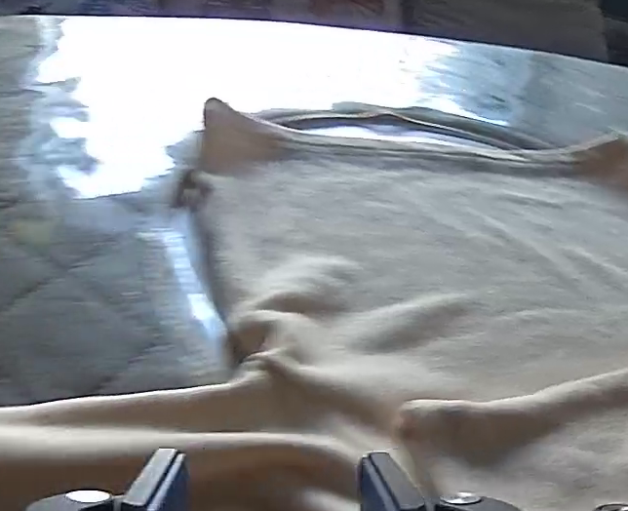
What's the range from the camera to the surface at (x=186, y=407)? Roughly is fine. 20 cm
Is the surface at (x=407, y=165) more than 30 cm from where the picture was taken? yes
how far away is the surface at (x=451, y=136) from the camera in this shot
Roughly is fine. 46 cm
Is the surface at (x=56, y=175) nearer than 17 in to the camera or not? yes
